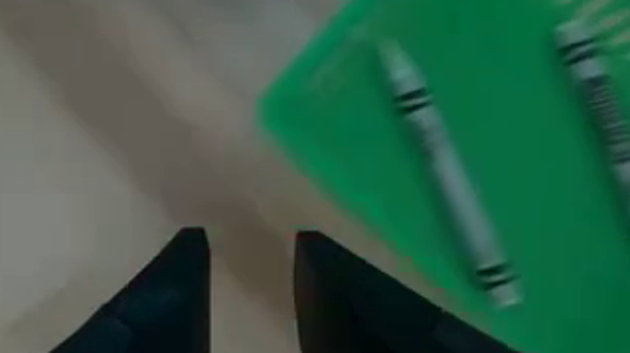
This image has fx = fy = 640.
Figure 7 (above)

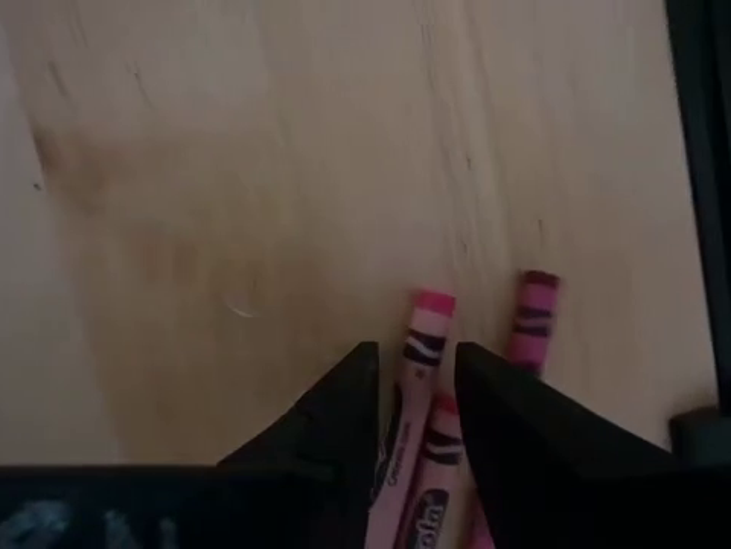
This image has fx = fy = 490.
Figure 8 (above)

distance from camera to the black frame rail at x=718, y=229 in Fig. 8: 131 millimetres
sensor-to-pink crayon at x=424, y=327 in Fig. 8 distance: 108 millimetres
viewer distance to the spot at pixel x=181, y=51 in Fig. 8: 98 millimetres
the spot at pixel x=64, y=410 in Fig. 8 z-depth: 98 millimetres
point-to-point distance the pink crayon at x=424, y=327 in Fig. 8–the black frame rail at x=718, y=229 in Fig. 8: 89 millimetres
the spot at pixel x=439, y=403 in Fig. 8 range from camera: 111 millimetres
